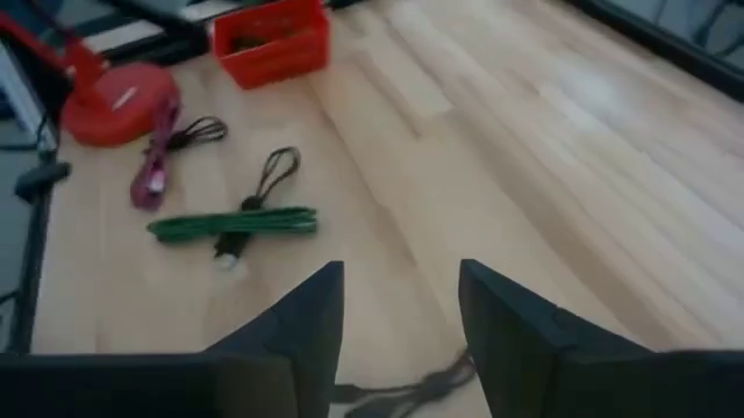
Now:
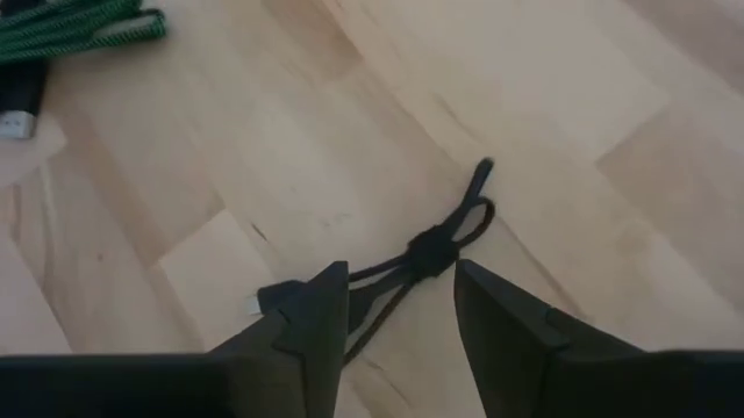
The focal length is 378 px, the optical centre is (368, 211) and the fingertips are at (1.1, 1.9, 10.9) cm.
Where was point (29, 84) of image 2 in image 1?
[240, 242]
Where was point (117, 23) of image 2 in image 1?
[297, 223]
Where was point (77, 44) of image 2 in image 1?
[272, 230]
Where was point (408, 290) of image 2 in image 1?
[417, 407]
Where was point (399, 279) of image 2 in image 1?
[412, 398]
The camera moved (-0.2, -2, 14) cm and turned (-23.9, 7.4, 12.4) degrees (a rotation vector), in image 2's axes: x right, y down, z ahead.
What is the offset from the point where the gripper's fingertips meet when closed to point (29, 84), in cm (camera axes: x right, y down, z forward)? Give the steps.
Match in image 1: (240, 242)
Lens distortion: small
Without the rotation = (240, 242) rotated by (23.9, -7.4, -12.4) degrees = (169, 114)
Shift in x = 169 − 29 = 140 px
Pixels from centre = 169 − 368 = -199 px
Depth = (focal length × move right − pixels from centre × move ahead) ÷ shift = (378 × (-0.2) − (-199) × 14) ÷ 140 = (-75.6 − (-2786)) ÷ 140 = 2710.4 ÷ 140 = 19.4 cm
Right of the camera ≈ -17.6 cm
Down from the camera ≈ -6.6 cm
From the fingertips = (right, down, depth) − fingertips = (-17.6, -6.6, 19.4) − (1.1, 1.9, 10.9) = (-18.7, -8.5, 8.5) cm
Would closing now pinch that exact spot? no
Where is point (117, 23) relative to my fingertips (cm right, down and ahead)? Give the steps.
Match in image 1: (297, 223)
Lens distortion: small
Without the rotation = (297, 223) rotated by (23.9, -7.4, -12.4) degrees = (224, 79)
Shift in x = 224 − 117 = 107 px
Pixels from centre = 224 − 368 = -144 px
Depth = (focal length × move right − pixels from centre × move ahead) ÷ shift = (378 × (-0.2) − (-144) × 14) ÷ 107 = (-75.6 − (-2016)) ÷ 107 = 1940.4 ÷ 107 = 18.1 cm
Right of the camera ≈ -12.2 cm
Down from the camera ≈ -9.1 cm
From the fingertips = (right, down, depth) − fingertips = (-12.2, -9.1, 18.1) − (1.1, 1.9, 10.9) = (-13.3, -11.0, 7.2) cm
Would closing now pinch that exact spot? no
